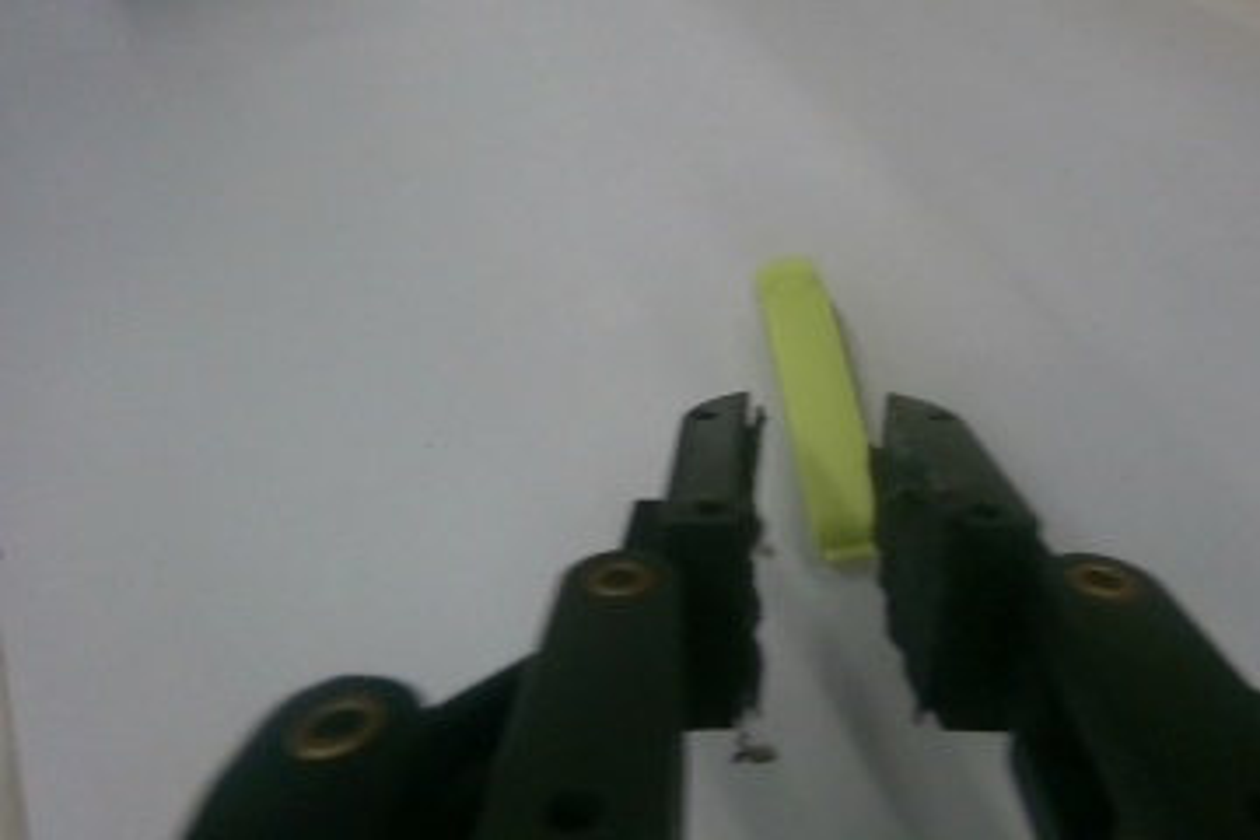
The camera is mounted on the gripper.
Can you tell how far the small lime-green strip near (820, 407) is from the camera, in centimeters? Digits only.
14.2
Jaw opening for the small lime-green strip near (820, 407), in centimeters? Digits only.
1.2
